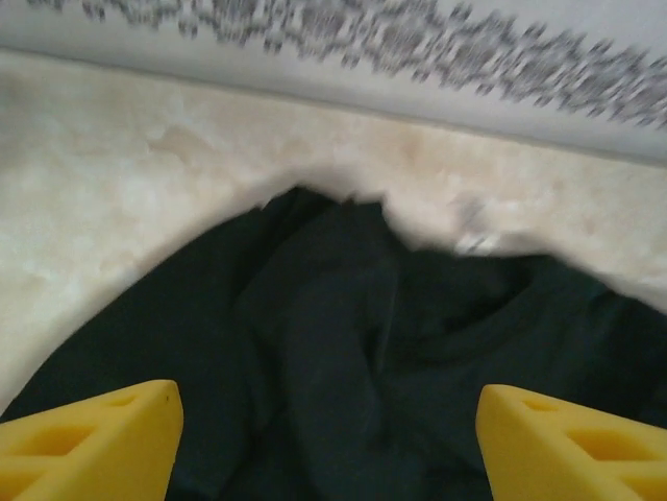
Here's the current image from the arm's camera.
How much distance separates the camera from the surface at (145, 121)?
11.7 inches
Please tell me the depth of the small white tag near (474, 238) as seen from the camera.
13.5 inches
farther from camera: the surface at (581, 84) or the surface at (187, 387)?
the surface at (581, 84)
Calculate the distance from the small white tag near (474, 238) to the surface at (326, 293).
6.1 inches
Along the viewing direction, how far away is the surface at (133, 183)?
11.1 inches
